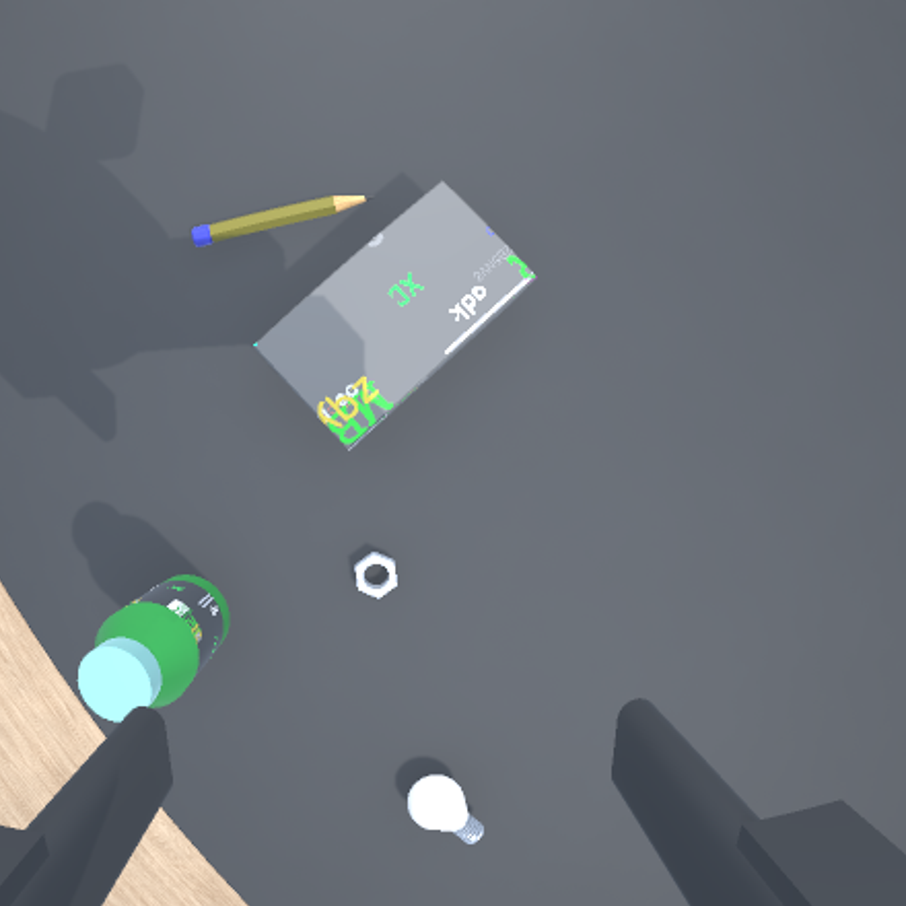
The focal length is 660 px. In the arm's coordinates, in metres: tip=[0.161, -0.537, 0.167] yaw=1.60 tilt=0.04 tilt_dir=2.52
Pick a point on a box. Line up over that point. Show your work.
Box: pixel (394, 314)
Spot straight below the gripper: (380, 583)
Offset right in the image ≈ 0.007 m
Offset up in the image ≈ 0.126 m
Image right, in the arm's axes = (cos(yaw), sin(yaw)) = (cos(1.60), sin(1.60)) = (-0.029, 1.000)
Image up, in the arm's axes = (-sin(yaw), cos(yaw)) = (-1.000, -0.029)
Move = offset right × image right + offset up × image up = 0.007 × (-0.029, 1.000) + 0.126 × (-1.000, -0.029) = (-0.126, 0.003) m
Target = tip + move = (0.161, -0.537) + (-0.126, 0.003) = (0.035, -0.534) m
Distance to move = √((-0.126)² + 0.003²) = 0.126 m
Lined up to begin with (within 0.02 m)? 0.126 ≥ 0.02, so no
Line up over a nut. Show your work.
Nut: pixel (375, 587)
Spot straight below the gripper: (380, 583)
Offset right in the image ≈ -0.003 m
Offset up in the image ≈ 0.000 m
Image right, in the arm's axes = (cos(yaw), sin(yaw)) = (cos(1.60), sin(1.60)) = (-0.029, 1.000)
Image up, in the arm's axes = (-sin(yaw), cos(yaw)) = (-1.000, -0.029)
Move = offset right × image right + offset up × image up = -0.003 × (-0.029, 1.000) + 0.000 × (-1.000, -0.029) = (0.000, -0.003) m
Target = tip + move = (0.161, -0.537) + (0.000, -0.003) = (0.161, -0.540) m
Distance to move = √(0.000² + (-0.003)²) = 0.003 m
Lined up to begin with (within 0.02 m)? 0.003 < 0.02, so yes
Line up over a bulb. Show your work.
Bulb: pixel (443, 808)
Spot straight below the gripper: (380, 583)
Offset right in the image ≈ 0.030 m
Offset up in the image ≈ -0.113 m
Image right, in the arm's axes = (cos(yaw), sin(yaw)) = (cos(1.60), sin(1.60)) = (-0.029, 1.000)
Image up, in the arm's axes = (-sin(yaw), cos(yaw)) = (-1.000, -0.029)
Move = offset right × image right + offset up × image up = 0.030 × (-0.029, 1.000) + (-0.113) × (-1.000, -0.029) = (0.112, 0.033) m
Target = tip + move = (0.161, -0.537) + (0.112, 0.033) = (0.273, -0.504) m
Distance to move = √(0.112² + 0.033²) = 0.117 m
Lined up to begin with (within 0.02 m)? 0.117 ≥ 0.02, so no
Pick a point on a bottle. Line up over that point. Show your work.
Bottle: pixel (153, 647)
Spot straight below the gripper: (380, 583)
Offset right in the image ≈ -0.089 m
Offset up in the image ≈ -0.006 m
Image right, in the arm's axes = (cos(yaw), sin(yaw)) = (cos(1.60), sin(1.60)) = (-0.029, 1.000)
Image up, in the arm's axes = (-sin(yaw), cos(yaw)) = (-1.000, -0.029)
Move = offset right × image right + offset up × image up = -0.089 × (-0.029, 1.000) + (-0.006) × (-1.000, -0.029) = (0.009, -0.089) m
Target = tip + move = (0.161, -0.537) + (0.009, -0.089) = (0.170, -0.626) m
Distance to move = √(0.009² + (-0.089)²) = 0.089 m
Lined up to begin with (within 0.02 m)? 0.089 ≥ 0.02, so no
